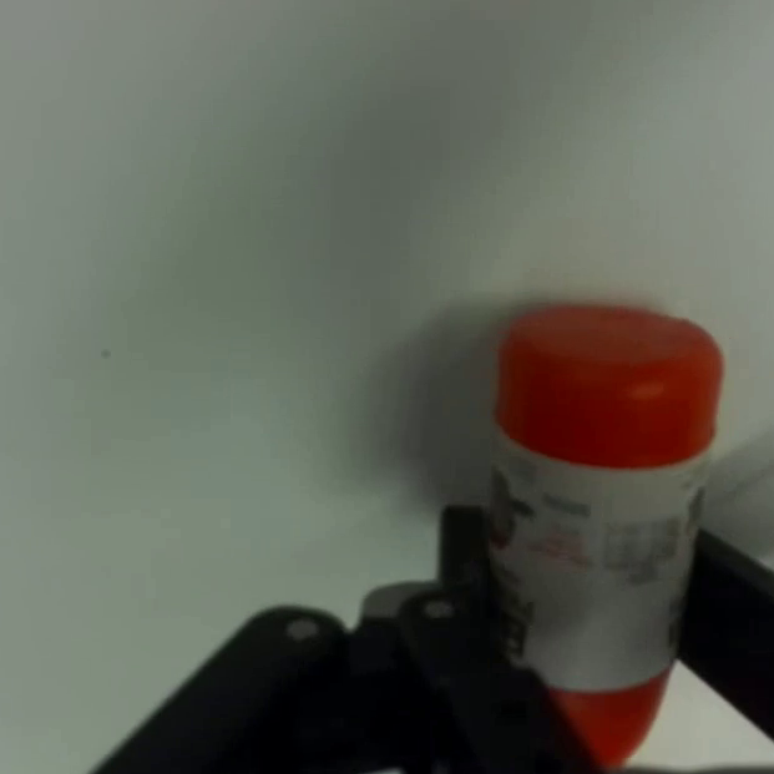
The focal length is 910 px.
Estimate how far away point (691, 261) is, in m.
0.146
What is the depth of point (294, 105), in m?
0.144
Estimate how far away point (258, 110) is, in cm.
14.5
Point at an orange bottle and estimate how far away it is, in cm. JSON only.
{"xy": [601, 549], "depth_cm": 13.6}
